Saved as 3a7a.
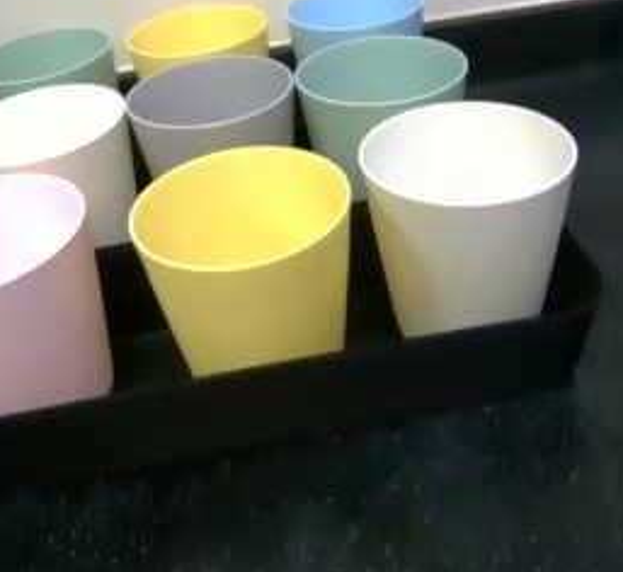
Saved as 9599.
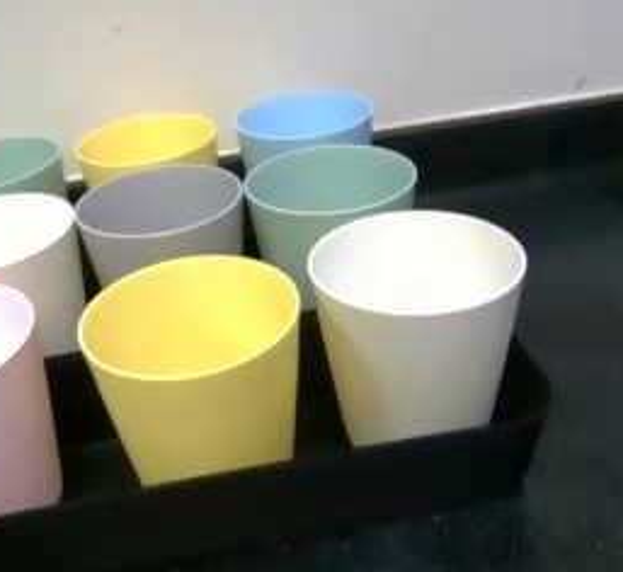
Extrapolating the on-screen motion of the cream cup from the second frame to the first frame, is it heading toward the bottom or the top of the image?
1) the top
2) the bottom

1

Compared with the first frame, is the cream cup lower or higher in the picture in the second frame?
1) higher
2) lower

2

